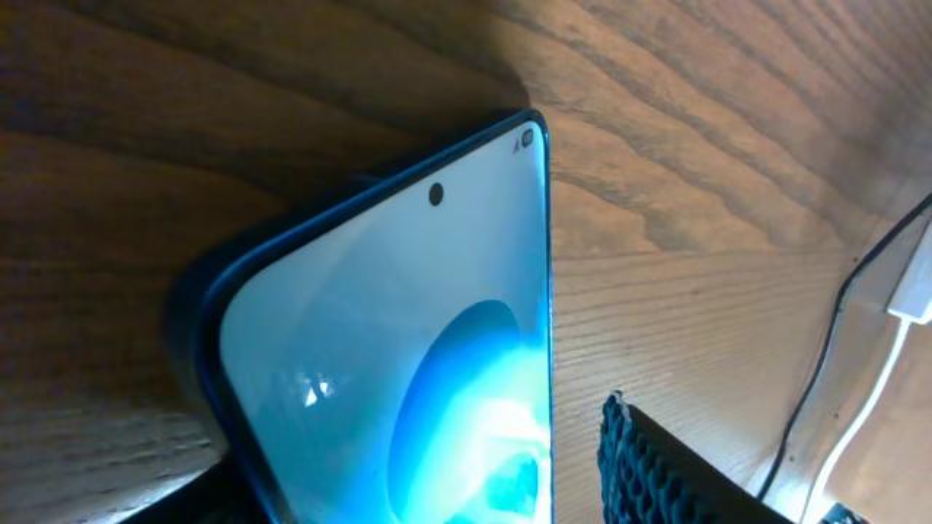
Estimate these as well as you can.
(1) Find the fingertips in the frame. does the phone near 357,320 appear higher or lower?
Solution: higher
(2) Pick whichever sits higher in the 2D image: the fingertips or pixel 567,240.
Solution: pixel 567,240
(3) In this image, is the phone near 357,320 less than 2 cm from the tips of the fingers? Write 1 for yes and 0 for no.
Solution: 0
